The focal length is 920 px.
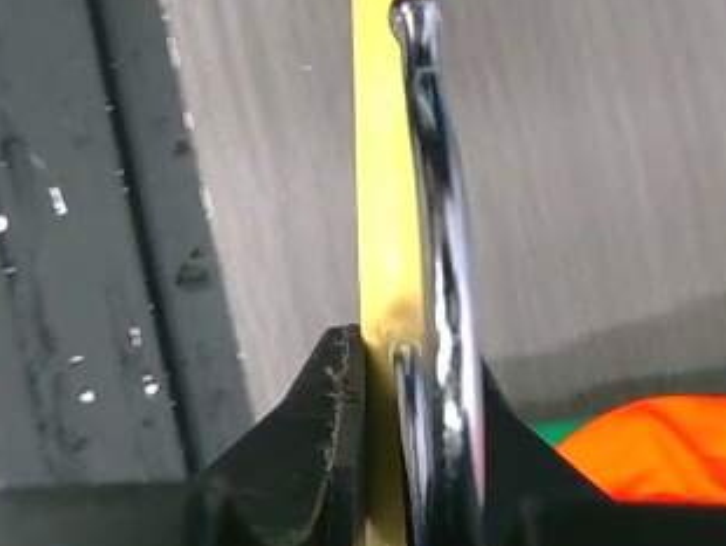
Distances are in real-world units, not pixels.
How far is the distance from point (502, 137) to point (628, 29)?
0.258 ft

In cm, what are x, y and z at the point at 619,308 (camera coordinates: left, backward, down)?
(-12.1, -42.7, 1.7)

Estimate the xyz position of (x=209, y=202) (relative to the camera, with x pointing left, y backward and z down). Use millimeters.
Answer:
(69, -423, -32)

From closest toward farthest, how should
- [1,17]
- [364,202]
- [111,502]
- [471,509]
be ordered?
[111,502] < [471,509] < [364,202] < [1,17]

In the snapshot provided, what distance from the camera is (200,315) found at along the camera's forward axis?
0.440m

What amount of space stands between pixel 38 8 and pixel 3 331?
0.479ft

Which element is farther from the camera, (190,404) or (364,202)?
(190,404)

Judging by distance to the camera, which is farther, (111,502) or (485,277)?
(485,277)

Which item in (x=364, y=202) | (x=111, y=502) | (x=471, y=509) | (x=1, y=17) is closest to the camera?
(x=111, y=502)

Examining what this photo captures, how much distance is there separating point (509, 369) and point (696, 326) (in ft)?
0.303

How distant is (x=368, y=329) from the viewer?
5.02 inches

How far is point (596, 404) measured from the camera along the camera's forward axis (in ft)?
1.409

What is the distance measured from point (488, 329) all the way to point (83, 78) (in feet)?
0.712

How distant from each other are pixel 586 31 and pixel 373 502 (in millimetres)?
349

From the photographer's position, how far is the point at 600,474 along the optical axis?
1.165ft

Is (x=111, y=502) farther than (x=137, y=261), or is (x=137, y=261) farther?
(x=137, y=261)

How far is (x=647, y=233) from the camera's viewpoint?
0.425 meters

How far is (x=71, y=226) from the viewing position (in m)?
0.423

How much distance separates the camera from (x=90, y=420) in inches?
16.80

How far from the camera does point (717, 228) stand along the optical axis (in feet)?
1.394

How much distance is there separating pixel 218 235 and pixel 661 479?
0.716 feet

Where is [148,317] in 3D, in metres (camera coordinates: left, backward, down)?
(0.097, -0.427, 0.020)

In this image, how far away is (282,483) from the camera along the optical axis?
0.279 ft
